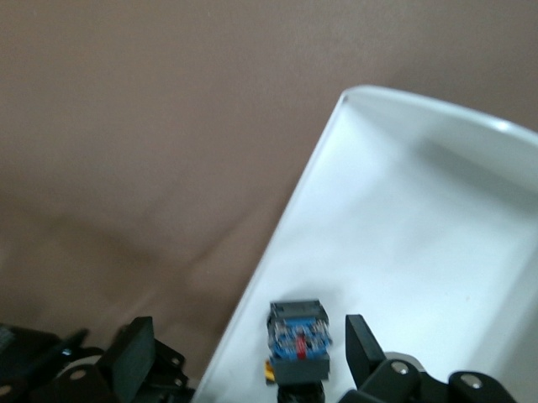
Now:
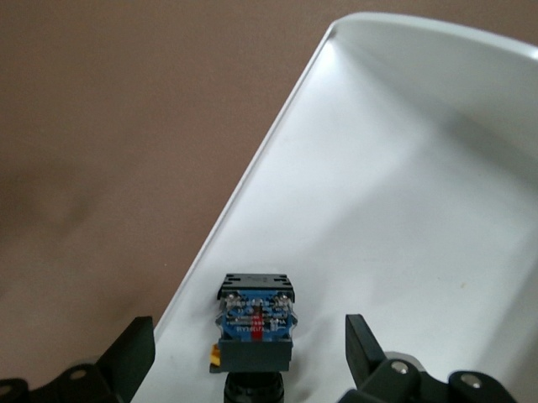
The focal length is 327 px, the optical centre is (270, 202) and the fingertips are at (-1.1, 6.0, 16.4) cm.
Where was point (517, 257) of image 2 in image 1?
[508, 264]
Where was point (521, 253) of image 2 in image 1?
[511, 260]
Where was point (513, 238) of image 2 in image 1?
[503, 249]
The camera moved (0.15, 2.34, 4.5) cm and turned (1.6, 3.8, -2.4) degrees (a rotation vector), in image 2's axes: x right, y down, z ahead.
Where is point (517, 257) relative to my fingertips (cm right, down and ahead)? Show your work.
Same point in image 1: (508, 264)
Lens distortion: small
Without the rotation = (508, 264) rotated by (-1.6, -3.8, 2.4) degrees = (475, 280)
Parallax in x = 475 − 517 = -42 px
Pixels from centre = 475 − 270 = 205 px
Depth = (focal length × move right − pixels from centre × move ahead) ÷ parallax = (327 × 0.15 − 205 × 4.5) ÷ (-42) = (49.05 − 922.5) ÷ (-42) = -873.45 ÷ (-42) = 20.8 cm
Right of the camera ≈ 15.9 cm
Down from the camera ≈ 3.5 cm
From the fingertips = (right, down, depth) − fingertips = (15.9, 3.5, 20.8) − (-1.1, 6.0, 16.4) = (17.0, -2.5, 4.4) cm
Between the fingers? no
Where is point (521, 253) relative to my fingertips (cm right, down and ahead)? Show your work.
Same point in image 1: (511, 260)
Lens distortion: small
Without the rotation = (511, 260) rotated by (-1.6, -3.8, 2.4) degrees = (478, 276)
Parallax in x = 478 − 521 = -43 px
Pixels from centre = 478 − 270 = 208 px
Depth = (focal length × move right − pixels from centre × move ahead) ÷ parallax = (327 × 0.15 − 208 × 4.5) ÷ (-43) = (49.05 − 936) ÷ (-43) = -886.95 ÷ (-43) = 20.6 cm
Right of the camera ≈ 16.0 cm
Down from the camera ≈ 3.3 cm
From the fingertips = (right, down, depth) − fingertips = (16.0, 3.3, 20.6) − (-1.1, 6.0, 16.4) = (17.1, -2.7, 4.2) cm
Between the fingers? no
